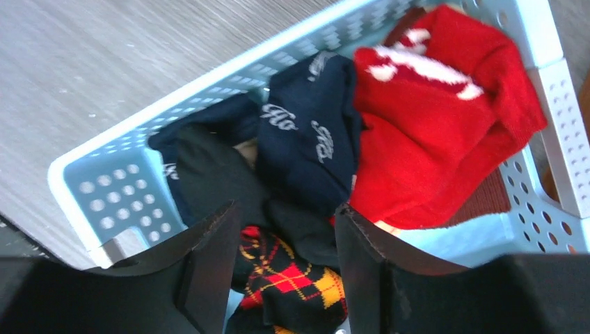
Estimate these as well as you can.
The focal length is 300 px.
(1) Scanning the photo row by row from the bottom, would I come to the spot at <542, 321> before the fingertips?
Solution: Yes.
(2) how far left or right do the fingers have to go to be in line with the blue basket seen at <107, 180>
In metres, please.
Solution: Best guess: 0.139 metres to the left.
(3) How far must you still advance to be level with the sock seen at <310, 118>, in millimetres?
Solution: I'd say 73 millimetres.
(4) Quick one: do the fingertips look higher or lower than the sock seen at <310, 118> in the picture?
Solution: In the picture, the fingertips appear lower than the sock seen at <310, 118>.
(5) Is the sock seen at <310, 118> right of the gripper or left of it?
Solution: Right, that's it.
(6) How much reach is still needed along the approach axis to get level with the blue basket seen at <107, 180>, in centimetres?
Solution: Close to 6.1 centimetres.
